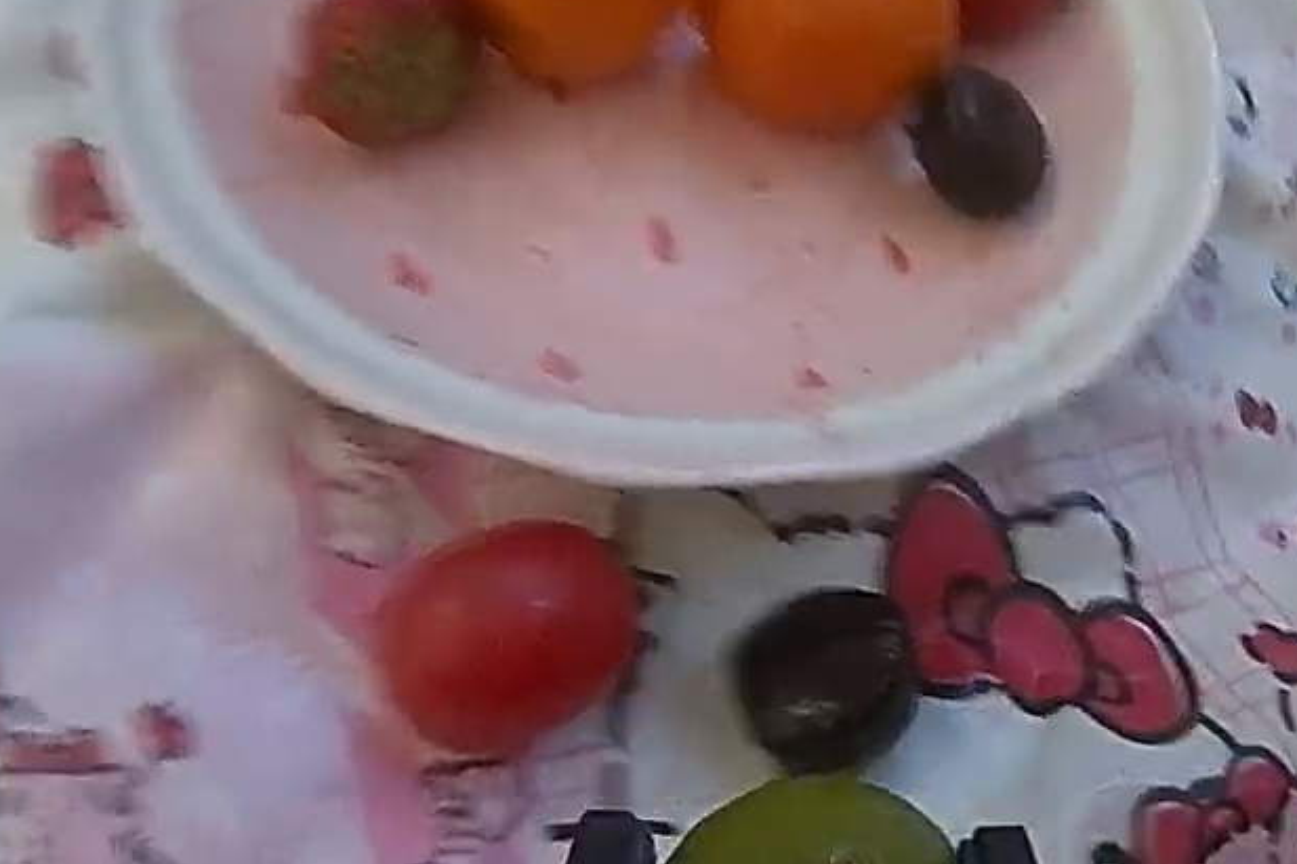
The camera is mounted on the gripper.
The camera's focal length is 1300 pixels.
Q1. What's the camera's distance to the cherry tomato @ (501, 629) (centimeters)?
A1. 16.0cm.

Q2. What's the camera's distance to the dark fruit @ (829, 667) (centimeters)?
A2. 17.2cm.

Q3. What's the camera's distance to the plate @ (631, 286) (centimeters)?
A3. 20.4cm.

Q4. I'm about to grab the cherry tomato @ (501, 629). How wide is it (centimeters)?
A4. 3.5cm.

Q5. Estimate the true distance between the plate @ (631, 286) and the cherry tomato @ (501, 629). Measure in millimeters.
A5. 69mm.

